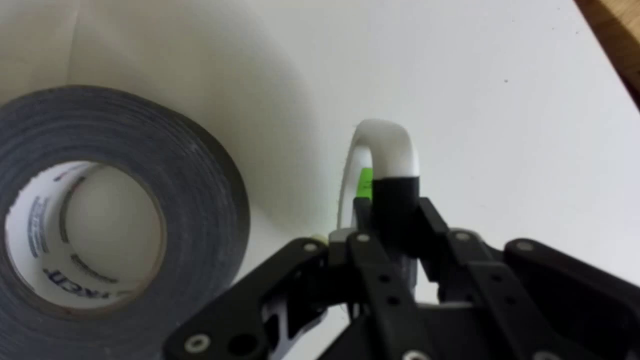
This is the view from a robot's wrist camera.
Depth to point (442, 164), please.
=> Point (442, 164) appears at a camera distance of 0.244 m.
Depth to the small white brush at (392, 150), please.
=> The small white brush at (392, 150) appears at a camera distance of 0.156 m.
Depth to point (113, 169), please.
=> Point (113, 169) appears at a camera distance of 0.230 m.
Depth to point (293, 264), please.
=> Point (293, 264) appears at a camera distance of 0.110 m.
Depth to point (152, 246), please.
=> Point (152, 246) appears at a camera distance of 0.233 m.
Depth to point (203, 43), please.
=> Point (203, 43) appears at a camera distance of 0.234 m.
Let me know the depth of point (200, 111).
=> Measured from the camera, point (200, 111) is 0.235 m away.
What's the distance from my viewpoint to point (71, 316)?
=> The depth of point (71, 316) is 0.184 m.
